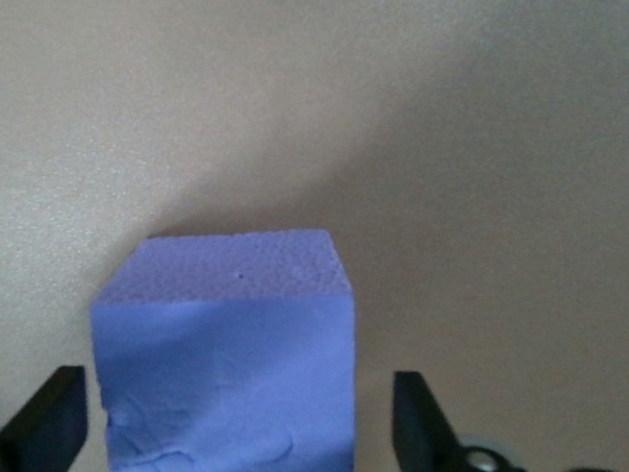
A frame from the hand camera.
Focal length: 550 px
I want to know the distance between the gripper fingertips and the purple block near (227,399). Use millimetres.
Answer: 42 mm.
